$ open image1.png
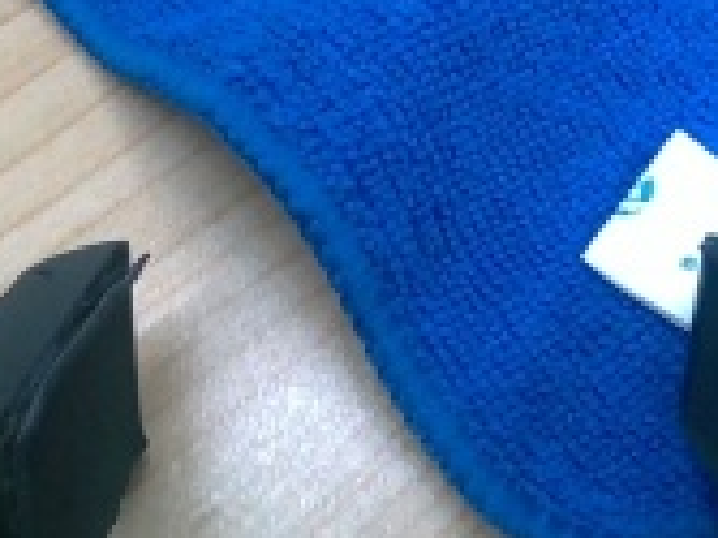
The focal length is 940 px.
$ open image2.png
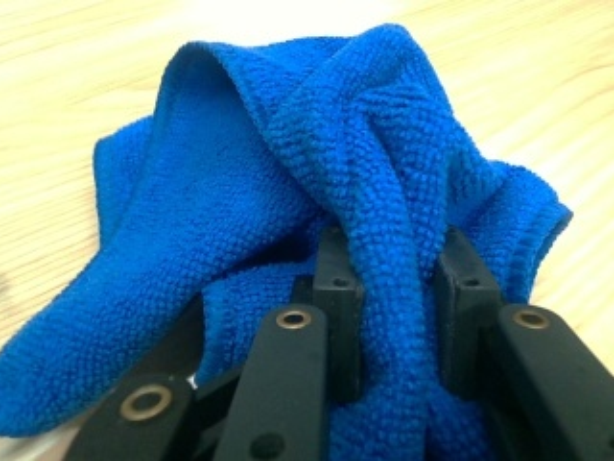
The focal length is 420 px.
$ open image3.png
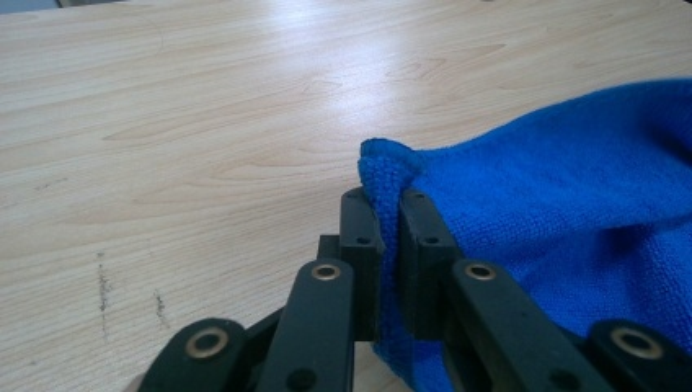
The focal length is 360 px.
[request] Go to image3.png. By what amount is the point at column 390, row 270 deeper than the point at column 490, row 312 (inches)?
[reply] 1.3
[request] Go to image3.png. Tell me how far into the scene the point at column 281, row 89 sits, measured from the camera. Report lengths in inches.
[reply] 9.9
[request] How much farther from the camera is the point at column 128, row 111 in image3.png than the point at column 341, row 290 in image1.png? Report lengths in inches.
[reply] 5.0
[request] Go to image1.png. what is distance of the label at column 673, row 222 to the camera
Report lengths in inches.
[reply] 4.0
